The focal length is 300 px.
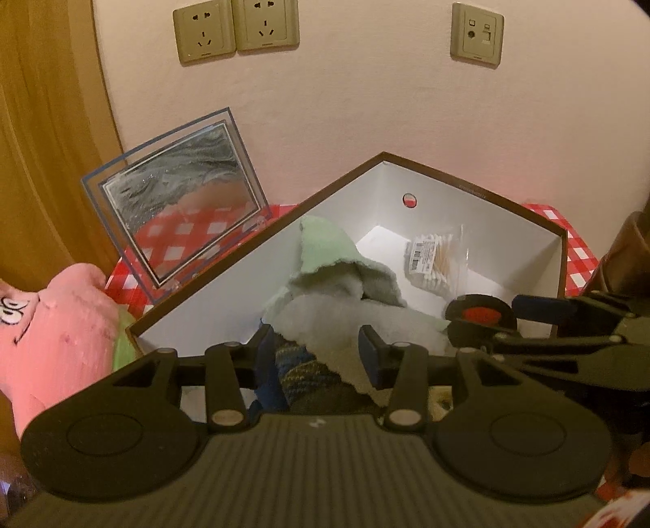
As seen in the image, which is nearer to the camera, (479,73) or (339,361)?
(339,361)

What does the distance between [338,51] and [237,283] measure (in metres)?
0.322

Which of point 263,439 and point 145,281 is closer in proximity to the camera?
point 263,439

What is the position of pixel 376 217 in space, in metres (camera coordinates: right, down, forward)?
(0.084, -0.056, 0.415)

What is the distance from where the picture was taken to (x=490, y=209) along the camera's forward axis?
0.982 feet

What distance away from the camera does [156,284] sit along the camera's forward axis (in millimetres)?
329

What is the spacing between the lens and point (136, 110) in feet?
1.223

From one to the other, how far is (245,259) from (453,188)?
0.242 metres

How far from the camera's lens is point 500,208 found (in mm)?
289

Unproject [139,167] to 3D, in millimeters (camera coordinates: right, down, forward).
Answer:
(-200, -102, 291)

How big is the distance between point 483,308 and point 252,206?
0.332 m

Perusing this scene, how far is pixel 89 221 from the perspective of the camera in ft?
1.112

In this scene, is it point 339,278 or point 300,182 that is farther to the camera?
point 300,182

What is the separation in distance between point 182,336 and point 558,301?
285mm

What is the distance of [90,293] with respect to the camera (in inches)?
8.55

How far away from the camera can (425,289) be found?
340 mm

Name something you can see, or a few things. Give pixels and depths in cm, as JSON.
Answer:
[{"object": "crumpled pale green towel", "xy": [345, 260], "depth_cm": 21.9}, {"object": "white-walled box", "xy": [479, 227], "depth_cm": 32.2}]

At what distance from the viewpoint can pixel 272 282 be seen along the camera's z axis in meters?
0.290
